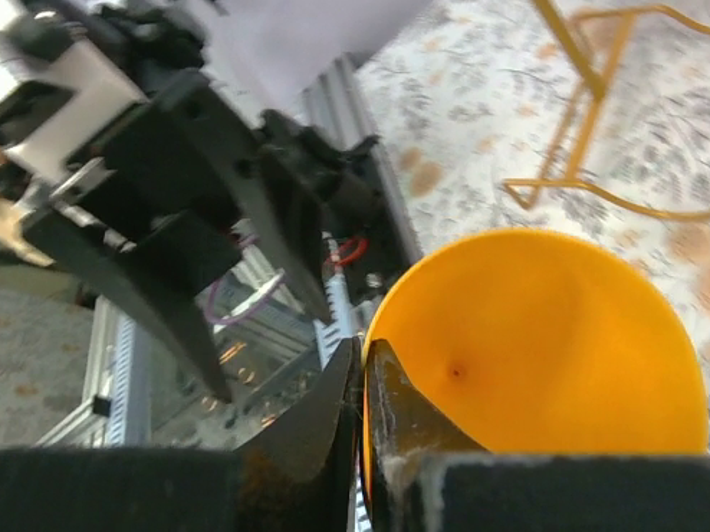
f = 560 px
The distance between the lens and the point at x=289, y=89 is 80.9 cm.
From the lens, the point at x=638, y=153 is about 41.3 cm away.
A string stretched from the point at x=420, y=433 to the point at x=147, y=273 would measure 22.1 cm.
Relative to the camera, the point at x=420, y=433 sits at a depth of 8.2 cm.
From the lens, the point at x=204, y=59 is about 37.5 cm away.
The depth of the point at x=354, y=357 is 12.4 cm.
